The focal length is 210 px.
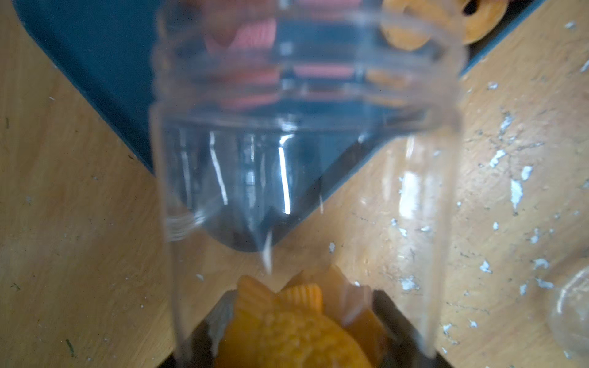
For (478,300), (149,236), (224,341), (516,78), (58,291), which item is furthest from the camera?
(58,291)

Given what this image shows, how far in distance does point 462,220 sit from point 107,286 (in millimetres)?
263

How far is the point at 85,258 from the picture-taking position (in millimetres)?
168

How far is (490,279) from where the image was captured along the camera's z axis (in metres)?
0.12

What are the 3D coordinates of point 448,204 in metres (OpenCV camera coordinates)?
(0.083, 0.010, 0.117)

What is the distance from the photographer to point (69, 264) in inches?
6.78

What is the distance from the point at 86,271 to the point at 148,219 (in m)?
0.08

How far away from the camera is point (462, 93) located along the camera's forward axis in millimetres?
103

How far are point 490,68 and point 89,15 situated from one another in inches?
8.71

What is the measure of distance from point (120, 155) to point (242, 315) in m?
0.14

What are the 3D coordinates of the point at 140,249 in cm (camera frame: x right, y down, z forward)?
(-12.2, 4.5, 15.6)

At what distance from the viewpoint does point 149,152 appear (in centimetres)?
13.2

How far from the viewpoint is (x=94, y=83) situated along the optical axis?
0.427ft

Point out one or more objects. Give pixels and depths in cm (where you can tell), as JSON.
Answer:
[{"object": "clear jar", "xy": [302, 178]}, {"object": "orange fish-shaped cookie", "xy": [287, 329]}, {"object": "blue tray", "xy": [95, 63], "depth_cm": 12.8}]

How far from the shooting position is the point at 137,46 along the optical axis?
121 mm

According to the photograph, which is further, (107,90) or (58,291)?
(58,291)

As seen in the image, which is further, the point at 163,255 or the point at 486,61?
the point at 163,255

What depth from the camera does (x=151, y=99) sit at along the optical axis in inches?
4.98
